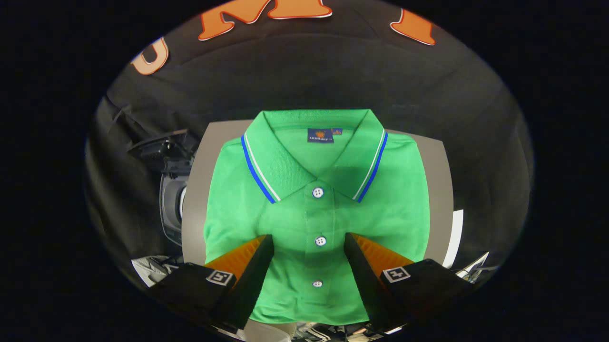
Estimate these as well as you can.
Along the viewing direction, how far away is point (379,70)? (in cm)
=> Point (379,70) sits about 35.6 cm away.
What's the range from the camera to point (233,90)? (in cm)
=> The camera is 46.8 cm from point (233,90).
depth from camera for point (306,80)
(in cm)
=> Estimated at 44.4 cm.
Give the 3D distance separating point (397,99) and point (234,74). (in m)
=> Roughly 0.642 m.
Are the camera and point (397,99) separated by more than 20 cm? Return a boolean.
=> true
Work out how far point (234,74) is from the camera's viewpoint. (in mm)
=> 388 mm.
